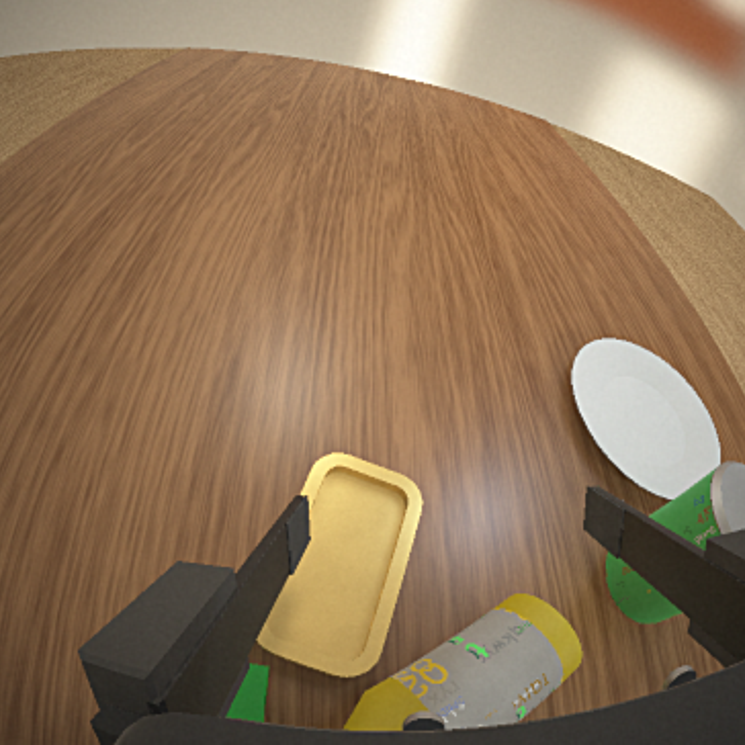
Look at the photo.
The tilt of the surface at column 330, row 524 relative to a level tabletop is 0°.
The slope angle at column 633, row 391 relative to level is 0°.
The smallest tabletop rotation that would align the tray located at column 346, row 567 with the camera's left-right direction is 73°.
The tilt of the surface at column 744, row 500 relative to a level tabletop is 0°.
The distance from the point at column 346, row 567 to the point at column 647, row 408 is 316 mm.
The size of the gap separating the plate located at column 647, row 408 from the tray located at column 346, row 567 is 155 mm.
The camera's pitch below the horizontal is 49°.
